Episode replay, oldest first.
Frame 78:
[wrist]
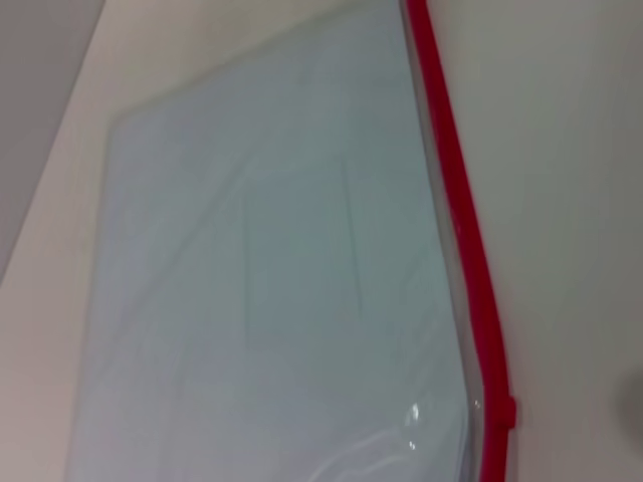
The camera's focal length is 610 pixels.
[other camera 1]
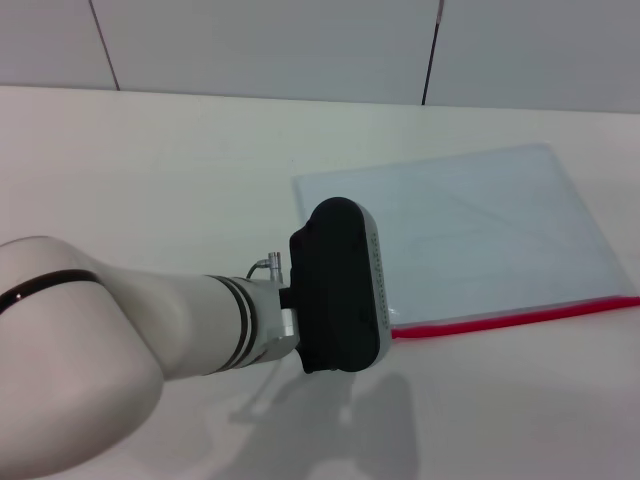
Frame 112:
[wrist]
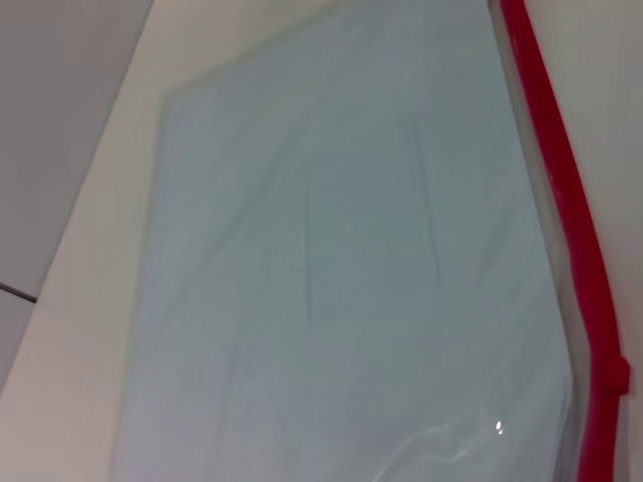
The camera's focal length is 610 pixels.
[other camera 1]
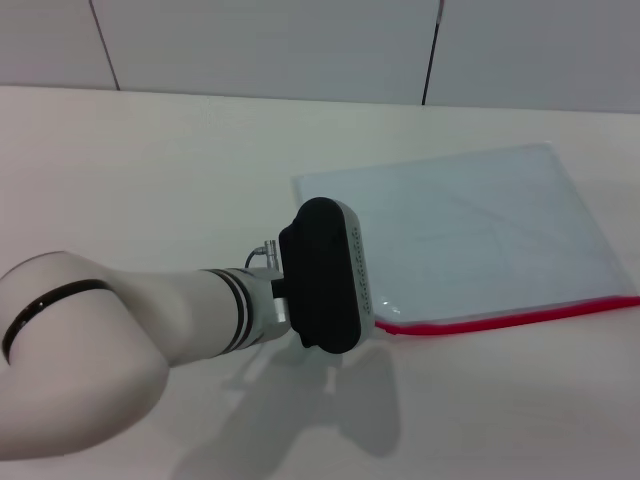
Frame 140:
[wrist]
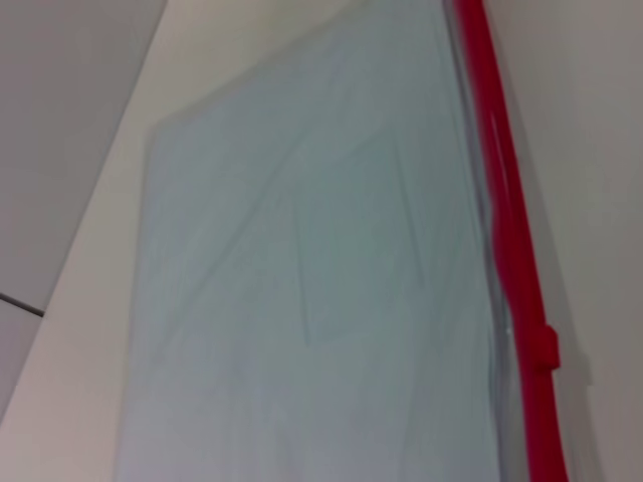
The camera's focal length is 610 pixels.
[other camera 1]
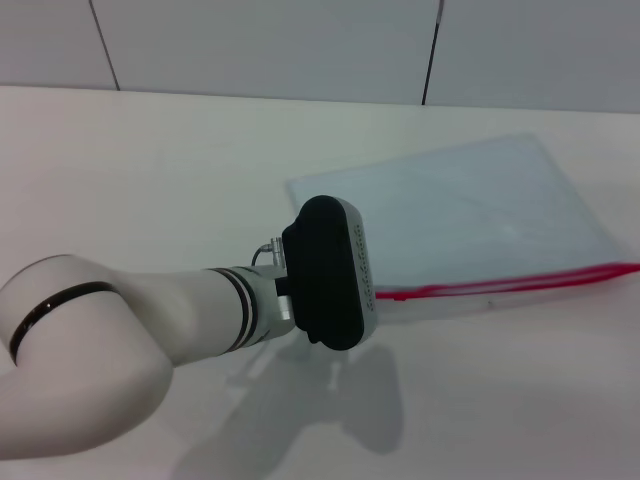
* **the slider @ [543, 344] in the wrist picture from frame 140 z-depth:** 197 mm.
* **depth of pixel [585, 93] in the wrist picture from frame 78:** 257 mm.
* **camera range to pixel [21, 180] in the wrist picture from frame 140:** 402 mm.
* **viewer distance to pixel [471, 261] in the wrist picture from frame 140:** 233 mm.
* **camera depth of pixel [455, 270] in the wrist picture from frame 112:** 234 mm.
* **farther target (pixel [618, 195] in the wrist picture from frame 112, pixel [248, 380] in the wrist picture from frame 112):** Pixel [248, 380] in the wrist picture from frame 112.
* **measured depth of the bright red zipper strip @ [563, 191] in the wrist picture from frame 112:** 224 mm.
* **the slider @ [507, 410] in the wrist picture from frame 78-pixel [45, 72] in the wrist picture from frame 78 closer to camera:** The slider @ [507, 410] in the wrist picture from frame 78.
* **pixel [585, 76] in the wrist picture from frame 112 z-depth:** 241 mm.
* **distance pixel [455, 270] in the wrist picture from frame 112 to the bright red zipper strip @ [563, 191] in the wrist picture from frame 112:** 48 mm.
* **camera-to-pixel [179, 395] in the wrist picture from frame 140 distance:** 293 mm.
